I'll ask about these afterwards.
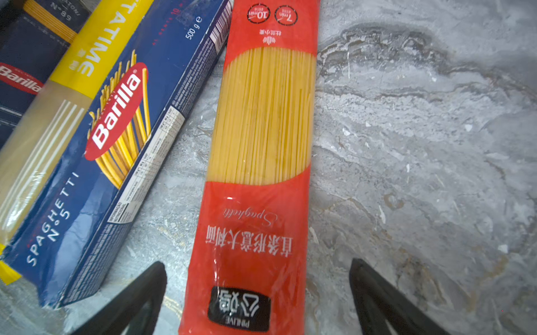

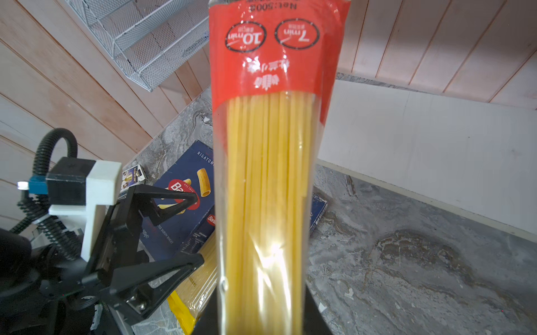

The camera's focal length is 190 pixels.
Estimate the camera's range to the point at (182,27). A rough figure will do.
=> 54 cm.
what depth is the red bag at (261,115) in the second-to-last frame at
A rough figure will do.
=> 15 cm.
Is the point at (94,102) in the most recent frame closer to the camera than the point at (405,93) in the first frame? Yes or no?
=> No.
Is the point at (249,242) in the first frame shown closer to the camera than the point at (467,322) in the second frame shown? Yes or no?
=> Yes.
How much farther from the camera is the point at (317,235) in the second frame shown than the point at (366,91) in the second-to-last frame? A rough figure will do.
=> 16 cm.
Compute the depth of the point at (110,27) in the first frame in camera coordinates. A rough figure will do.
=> 18 cm.
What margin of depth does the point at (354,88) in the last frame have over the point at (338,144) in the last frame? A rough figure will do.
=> 5 cm.
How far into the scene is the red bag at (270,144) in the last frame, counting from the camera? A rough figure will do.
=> 7 cm.
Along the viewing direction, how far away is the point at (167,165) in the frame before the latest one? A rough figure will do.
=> 18 cm.
